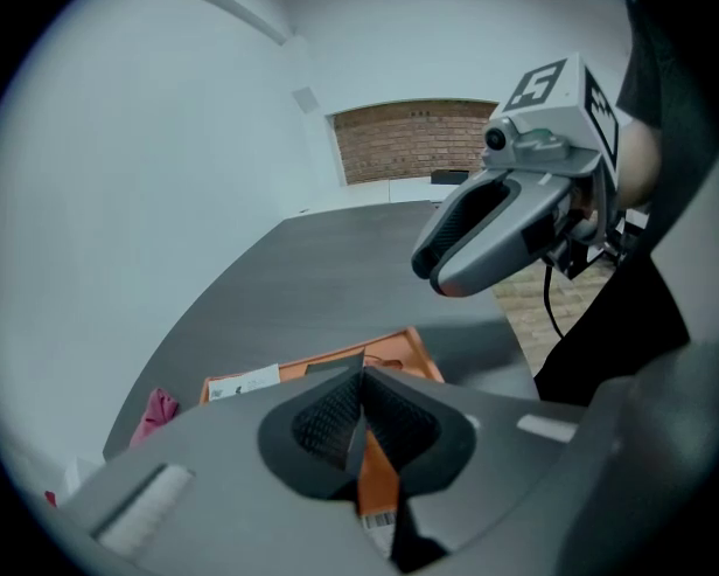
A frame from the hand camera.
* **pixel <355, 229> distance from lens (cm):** 58.4
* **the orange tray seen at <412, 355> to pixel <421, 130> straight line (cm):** 168.5
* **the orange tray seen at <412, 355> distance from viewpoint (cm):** 15.2
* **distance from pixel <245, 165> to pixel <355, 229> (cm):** 56.5
